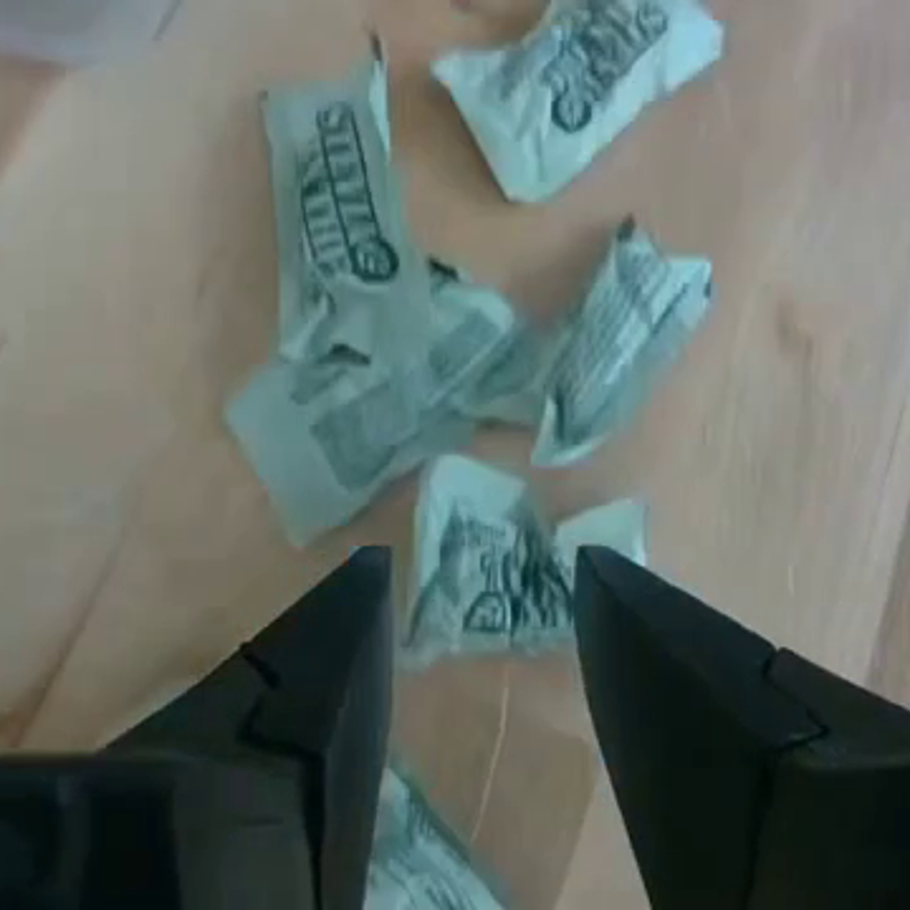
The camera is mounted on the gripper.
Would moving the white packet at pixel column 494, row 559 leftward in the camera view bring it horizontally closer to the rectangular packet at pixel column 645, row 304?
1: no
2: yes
1
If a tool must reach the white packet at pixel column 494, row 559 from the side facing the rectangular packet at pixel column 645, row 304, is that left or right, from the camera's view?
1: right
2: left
1
